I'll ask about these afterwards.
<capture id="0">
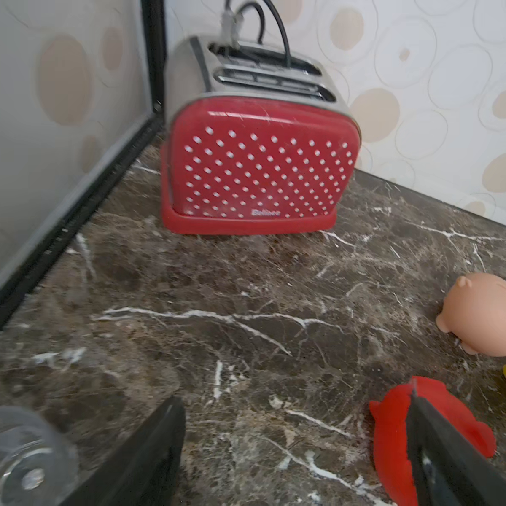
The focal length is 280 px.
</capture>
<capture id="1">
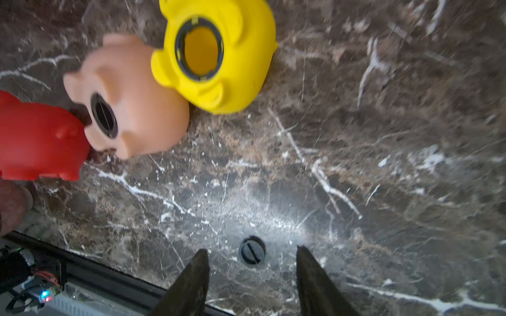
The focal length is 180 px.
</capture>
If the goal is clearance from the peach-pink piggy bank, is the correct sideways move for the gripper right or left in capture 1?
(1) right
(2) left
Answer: (1)
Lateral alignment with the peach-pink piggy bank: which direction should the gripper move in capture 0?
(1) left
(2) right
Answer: (2)
